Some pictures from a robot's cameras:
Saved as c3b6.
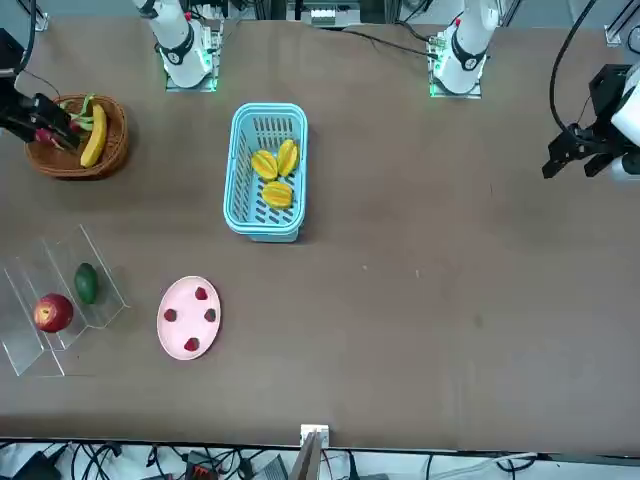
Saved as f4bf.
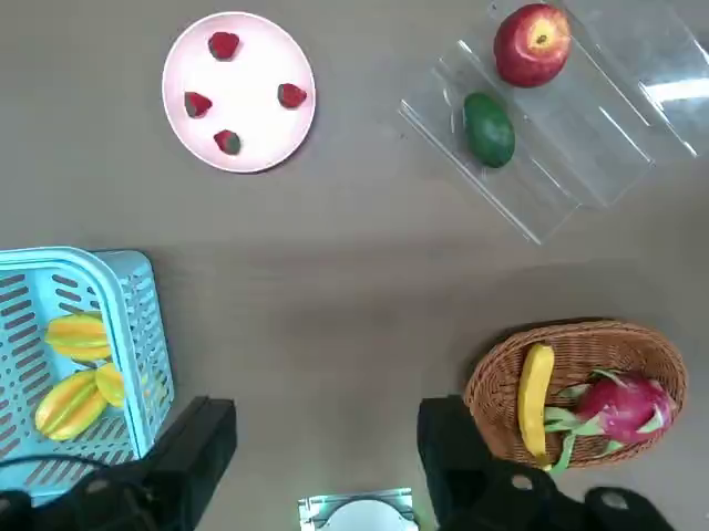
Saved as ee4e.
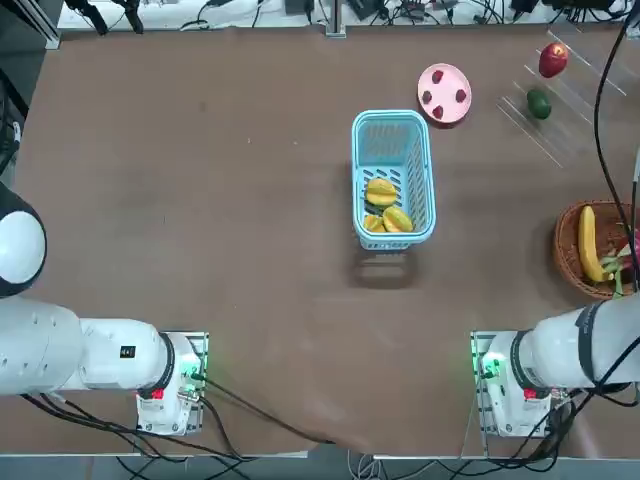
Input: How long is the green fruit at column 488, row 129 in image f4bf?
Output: 3.5 in.
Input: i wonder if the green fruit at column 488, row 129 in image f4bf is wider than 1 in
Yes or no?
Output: Yes.
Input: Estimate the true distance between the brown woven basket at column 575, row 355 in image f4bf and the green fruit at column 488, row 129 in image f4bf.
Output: 15.5 in.
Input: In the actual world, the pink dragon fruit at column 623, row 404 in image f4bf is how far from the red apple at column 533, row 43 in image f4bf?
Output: 20.0 in.
